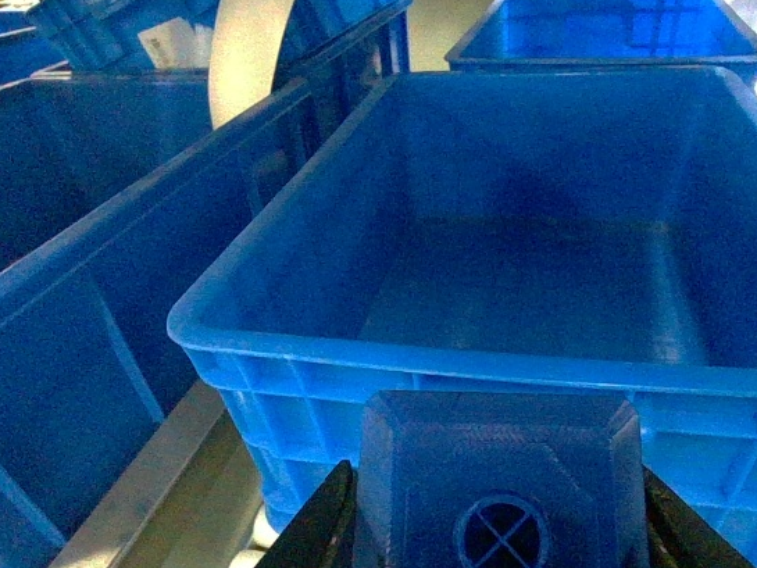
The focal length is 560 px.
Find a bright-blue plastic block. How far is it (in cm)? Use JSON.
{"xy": [500, 539], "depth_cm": 7.3}
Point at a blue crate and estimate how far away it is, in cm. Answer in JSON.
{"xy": [546, 32], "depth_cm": 92.7}
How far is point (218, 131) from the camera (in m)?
0.469
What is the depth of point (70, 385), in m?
0.340
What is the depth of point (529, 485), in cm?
7.4
